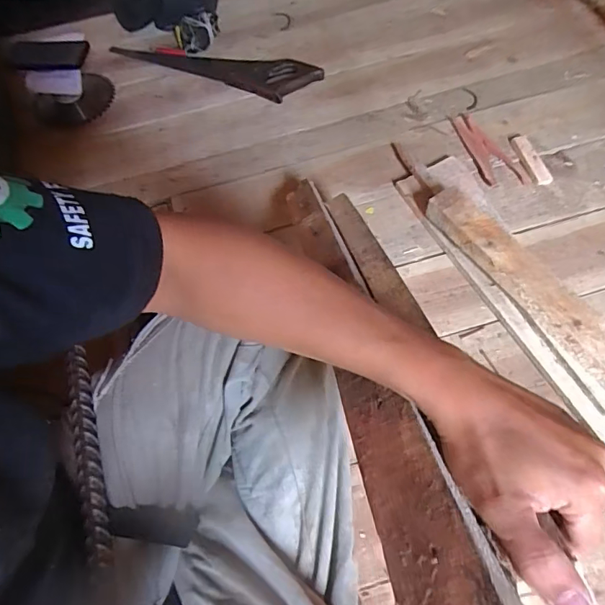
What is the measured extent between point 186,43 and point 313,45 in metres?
0.281

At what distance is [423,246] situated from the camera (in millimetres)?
760

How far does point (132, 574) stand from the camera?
0.431m

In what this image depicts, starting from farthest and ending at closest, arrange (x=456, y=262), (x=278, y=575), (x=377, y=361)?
(x=456, y=262) → (x=278, y=575) → (x=377, y=361)

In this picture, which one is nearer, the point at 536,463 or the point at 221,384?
the point at 536,463

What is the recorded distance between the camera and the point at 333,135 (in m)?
0.901

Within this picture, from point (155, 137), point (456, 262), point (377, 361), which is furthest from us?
point (155, 137)

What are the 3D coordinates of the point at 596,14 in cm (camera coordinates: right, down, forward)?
(62.5, -61.4, 101.1)

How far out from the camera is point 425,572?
0.740ft

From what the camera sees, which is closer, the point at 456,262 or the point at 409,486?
the point at 409,486

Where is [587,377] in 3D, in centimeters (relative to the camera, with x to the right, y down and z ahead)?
(36.1, 9.5, 60.5)

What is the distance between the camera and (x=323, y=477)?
480 millimetres

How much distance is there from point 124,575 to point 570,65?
43.80 inches

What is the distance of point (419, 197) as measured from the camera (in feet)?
2.551

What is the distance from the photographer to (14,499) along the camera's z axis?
287 mm

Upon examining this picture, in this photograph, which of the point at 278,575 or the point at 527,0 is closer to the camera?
the point at 278,575

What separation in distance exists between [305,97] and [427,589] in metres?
0.905

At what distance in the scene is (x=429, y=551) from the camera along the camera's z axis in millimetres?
231

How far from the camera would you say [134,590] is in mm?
426

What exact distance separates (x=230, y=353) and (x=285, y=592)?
22.5cm

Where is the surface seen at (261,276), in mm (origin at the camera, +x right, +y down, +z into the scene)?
(-26, -17, 296)

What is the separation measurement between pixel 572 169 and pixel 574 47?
0.318 metres

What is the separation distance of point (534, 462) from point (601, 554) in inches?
16.01
